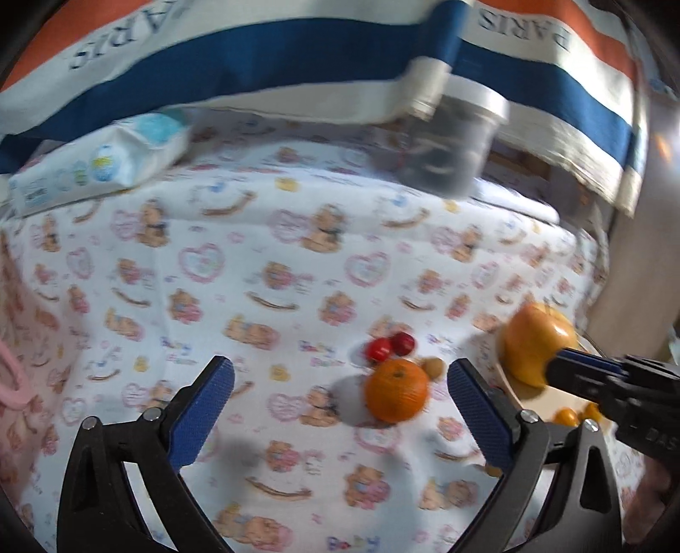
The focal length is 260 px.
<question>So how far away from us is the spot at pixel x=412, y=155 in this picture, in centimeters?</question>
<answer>20.0 cm</answer>
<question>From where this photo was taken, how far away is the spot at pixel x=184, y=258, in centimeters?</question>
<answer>17.3 cm</answer>
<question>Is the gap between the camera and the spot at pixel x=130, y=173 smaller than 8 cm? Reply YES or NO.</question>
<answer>NO</answer>
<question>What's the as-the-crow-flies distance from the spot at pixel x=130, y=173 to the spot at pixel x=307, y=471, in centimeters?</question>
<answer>23.9 cm</answer>
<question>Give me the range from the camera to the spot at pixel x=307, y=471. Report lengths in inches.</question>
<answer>5.4 in</answer>
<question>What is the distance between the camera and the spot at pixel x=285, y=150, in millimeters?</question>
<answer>241 mm</answer>
